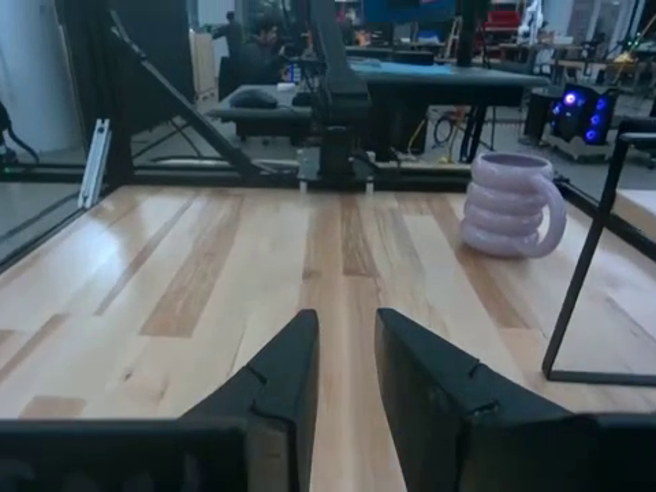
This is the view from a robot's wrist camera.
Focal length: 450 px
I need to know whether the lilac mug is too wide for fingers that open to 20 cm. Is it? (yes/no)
no
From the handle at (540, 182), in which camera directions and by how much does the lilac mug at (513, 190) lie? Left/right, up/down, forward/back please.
2.0 cm to the left, 0.6 cm down, 1.8 cm forward
